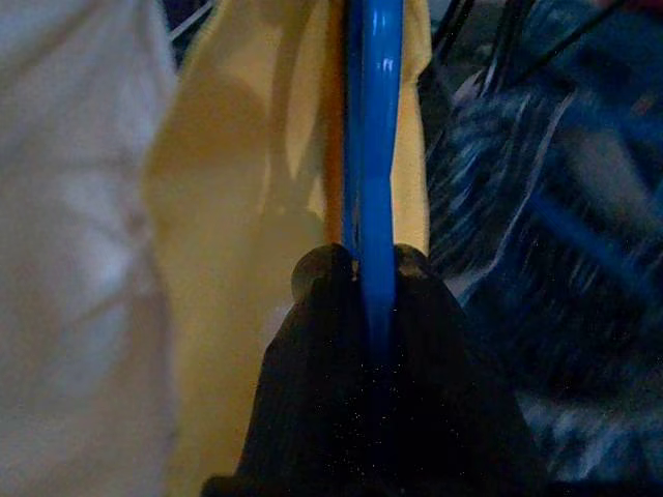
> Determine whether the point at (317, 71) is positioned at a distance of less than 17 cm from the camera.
yes
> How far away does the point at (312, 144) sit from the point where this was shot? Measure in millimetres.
142 mm
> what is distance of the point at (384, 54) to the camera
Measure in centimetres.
7.6 cm
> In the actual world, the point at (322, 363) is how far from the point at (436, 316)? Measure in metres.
0.021 m
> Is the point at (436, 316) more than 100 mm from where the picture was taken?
no
